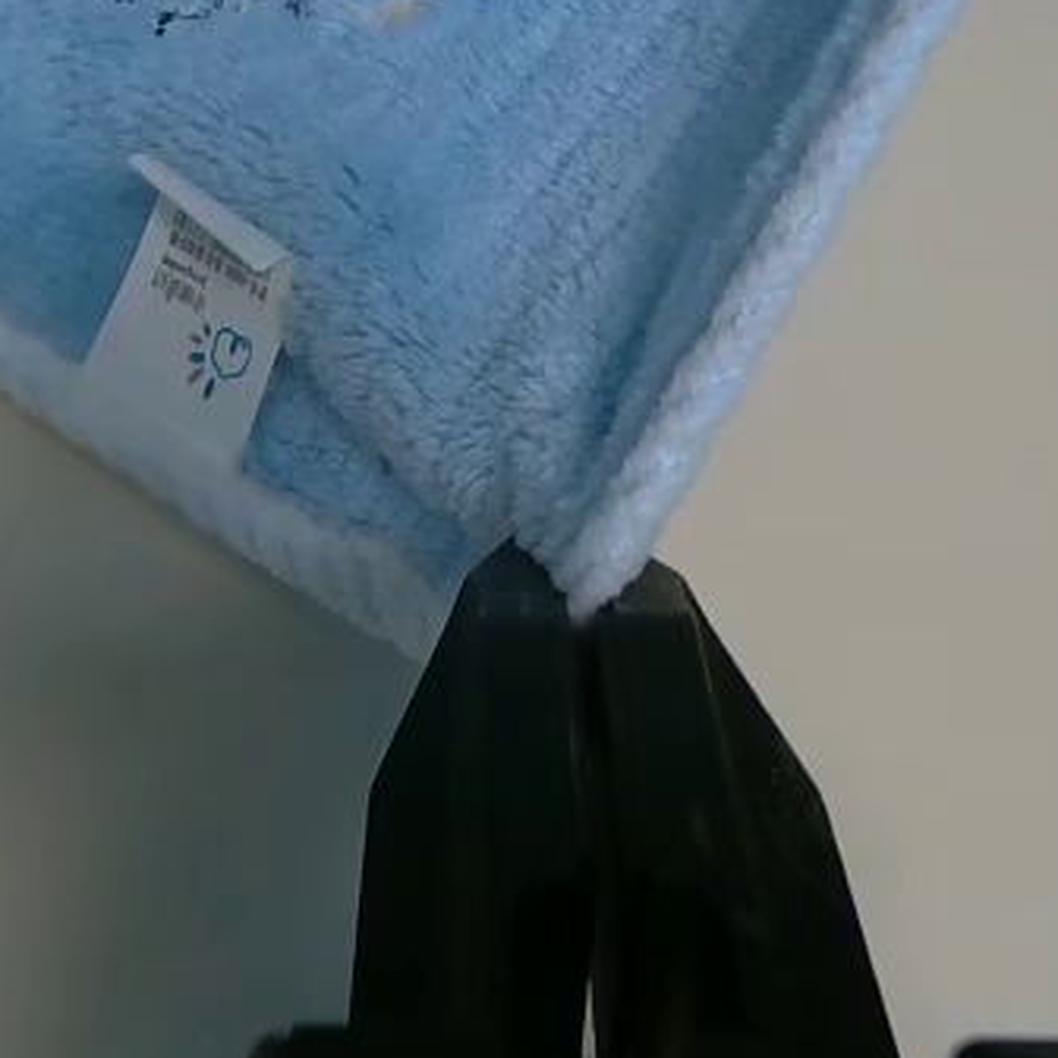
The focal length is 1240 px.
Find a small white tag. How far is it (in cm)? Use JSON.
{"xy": [199, 310], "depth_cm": 13.7}
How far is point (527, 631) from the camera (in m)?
0.097
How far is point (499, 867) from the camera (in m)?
0.075
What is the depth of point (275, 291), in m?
0.137
